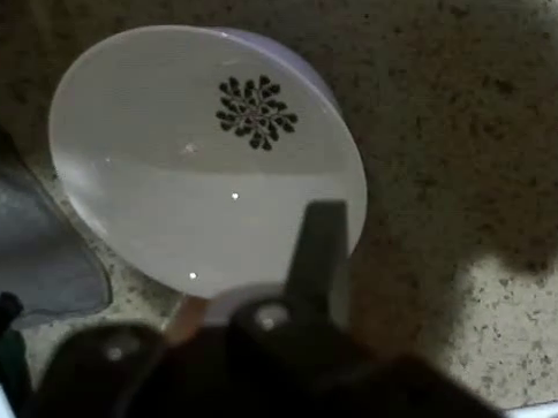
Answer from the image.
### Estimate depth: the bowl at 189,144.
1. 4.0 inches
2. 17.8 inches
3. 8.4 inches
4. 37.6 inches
2

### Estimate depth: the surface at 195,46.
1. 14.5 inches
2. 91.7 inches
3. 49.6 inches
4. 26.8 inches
1

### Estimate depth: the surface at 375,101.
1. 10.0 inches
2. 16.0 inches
2

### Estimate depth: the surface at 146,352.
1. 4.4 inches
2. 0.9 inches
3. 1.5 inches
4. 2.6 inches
1

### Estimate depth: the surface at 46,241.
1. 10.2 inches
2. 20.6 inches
2

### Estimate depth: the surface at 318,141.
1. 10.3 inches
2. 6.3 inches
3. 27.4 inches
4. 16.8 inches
4

